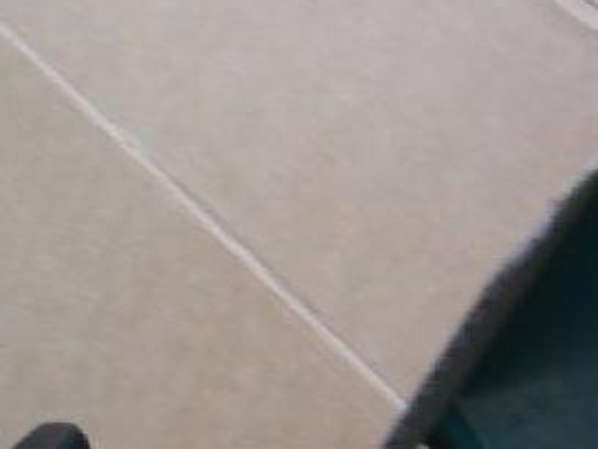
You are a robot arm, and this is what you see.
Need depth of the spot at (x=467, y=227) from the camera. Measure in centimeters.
23.0 centimeters
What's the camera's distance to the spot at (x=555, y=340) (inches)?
8.8 inches
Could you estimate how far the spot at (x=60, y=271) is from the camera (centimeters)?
32.1 centimeters
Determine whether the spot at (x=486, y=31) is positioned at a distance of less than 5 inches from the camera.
no
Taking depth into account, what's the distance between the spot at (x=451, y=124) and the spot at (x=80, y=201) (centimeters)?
12.6 centimeters
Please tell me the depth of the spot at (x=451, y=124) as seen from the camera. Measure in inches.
9.0 inches
